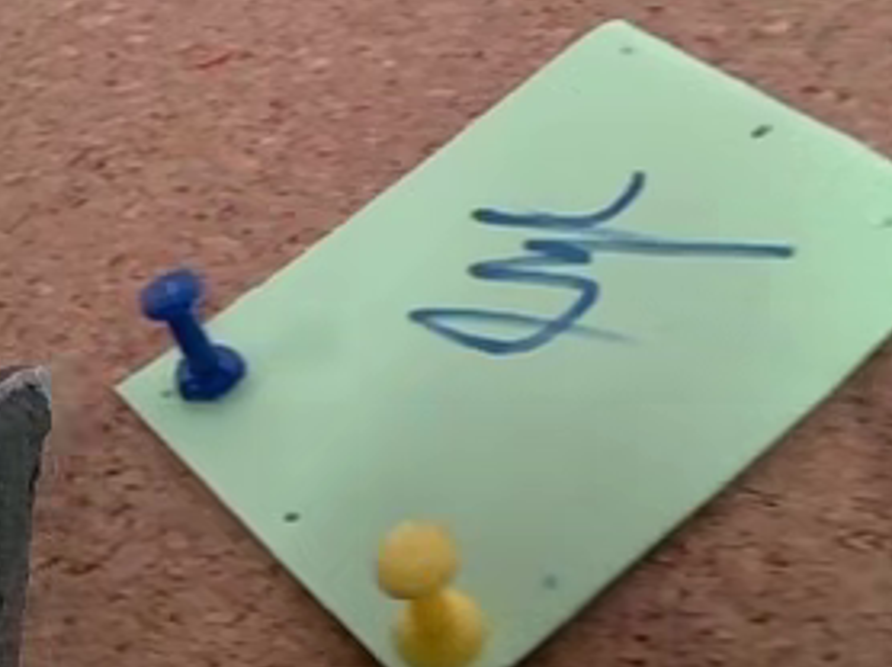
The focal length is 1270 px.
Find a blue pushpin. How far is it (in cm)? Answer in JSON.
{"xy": [213, 367], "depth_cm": 13.1}
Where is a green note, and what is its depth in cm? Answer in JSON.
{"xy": [547, 344], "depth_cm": 12.9}
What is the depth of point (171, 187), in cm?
15.4
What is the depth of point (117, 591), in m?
0.120
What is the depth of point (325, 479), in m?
0.123
